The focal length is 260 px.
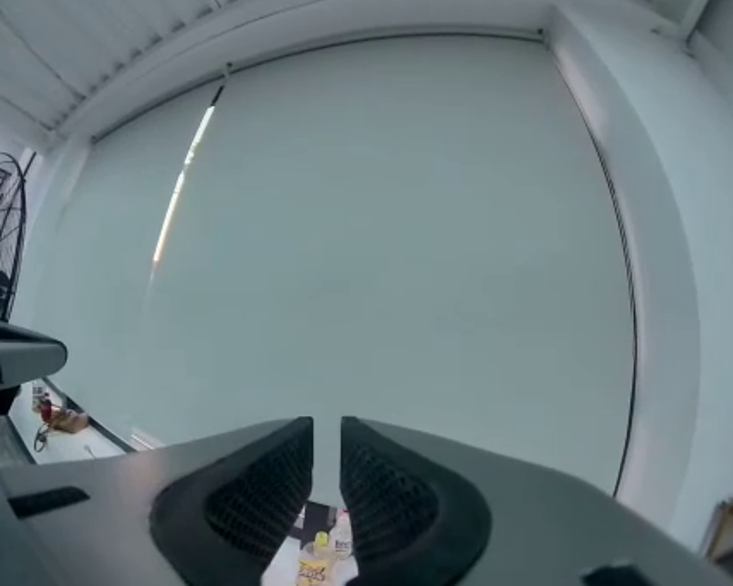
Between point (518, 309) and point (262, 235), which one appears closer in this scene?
point (518, 309)

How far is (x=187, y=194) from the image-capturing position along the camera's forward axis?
95.2 cm

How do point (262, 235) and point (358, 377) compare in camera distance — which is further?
point (262, 235)

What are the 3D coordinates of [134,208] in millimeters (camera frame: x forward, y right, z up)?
(1013, -1218, 459)

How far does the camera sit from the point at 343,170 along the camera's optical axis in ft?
2.80

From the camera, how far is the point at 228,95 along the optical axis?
108.9 centimetres

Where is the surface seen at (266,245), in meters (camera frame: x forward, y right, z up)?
(0.826, -0.337, 0.161)

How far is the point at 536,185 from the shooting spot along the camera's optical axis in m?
0.76

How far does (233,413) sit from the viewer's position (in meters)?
0.71

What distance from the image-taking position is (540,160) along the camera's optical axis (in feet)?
2.54

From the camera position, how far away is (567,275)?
2.253 feet

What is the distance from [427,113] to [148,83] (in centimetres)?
197.4

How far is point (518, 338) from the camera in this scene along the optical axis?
2.198 ft

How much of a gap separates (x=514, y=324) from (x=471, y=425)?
0.29 meters

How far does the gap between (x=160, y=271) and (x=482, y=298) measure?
1.20m

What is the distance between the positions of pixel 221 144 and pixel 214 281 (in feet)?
2.27

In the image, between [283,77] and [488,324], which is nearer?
[488,324]

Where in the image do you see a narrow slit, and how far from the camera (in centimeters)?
(184, 187), 96.9 centimeters
